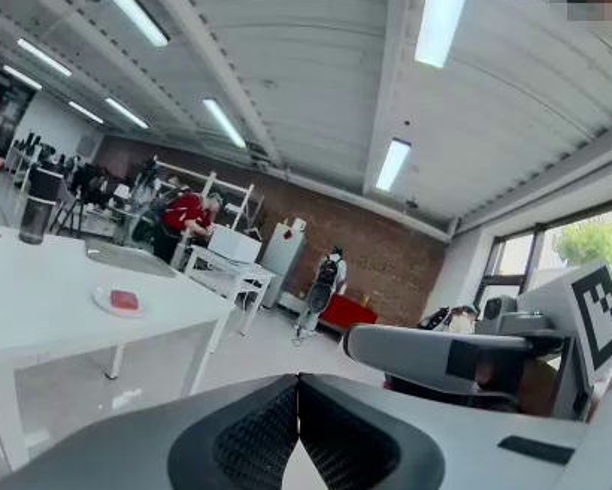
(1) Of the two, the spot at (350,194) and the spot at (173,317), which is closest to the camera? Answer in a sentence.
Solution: Of the spot at (350,194) and the spot at (173,317), the shallower in depth is the spot at (173,317).
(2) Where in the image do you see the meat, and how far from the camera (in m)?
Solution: (126,301), 0.43 m
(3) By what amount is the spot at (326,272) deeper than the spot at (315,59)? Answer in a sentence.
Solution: The additional distance from the camera to the spot at (326,272), beyond the spot at (315,59), is 1.92 m.
